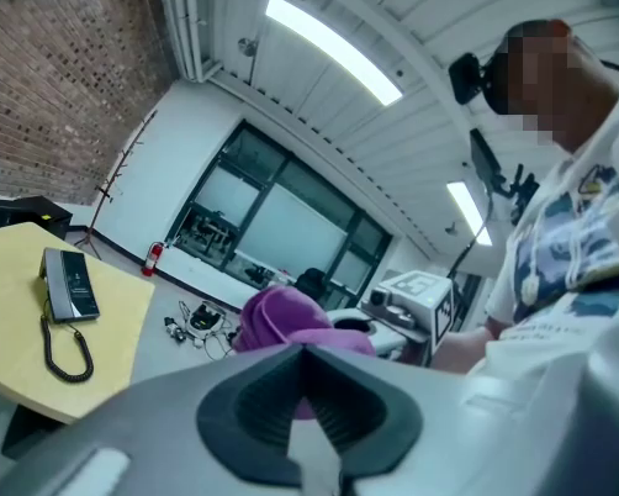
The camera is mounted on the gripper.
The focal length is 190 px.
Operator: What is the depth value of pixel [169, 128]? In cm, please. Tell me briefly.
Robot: I'd say 185cm.
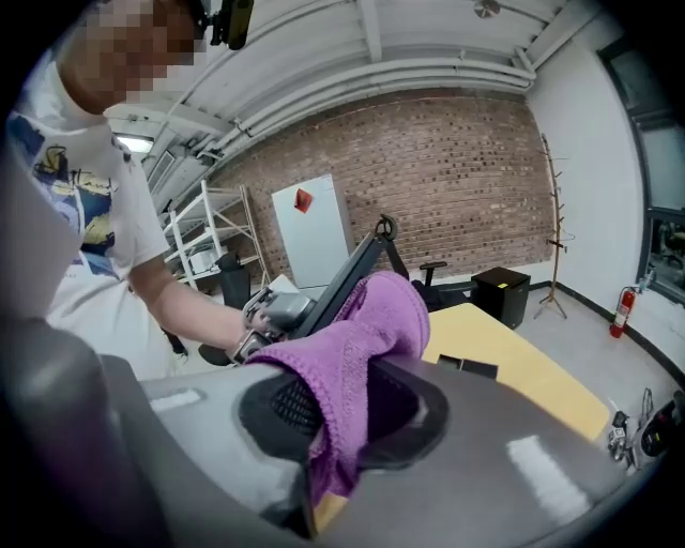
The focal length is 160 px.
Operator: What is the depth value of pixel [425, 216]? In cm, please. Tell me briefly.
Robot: I'd say 150cm.
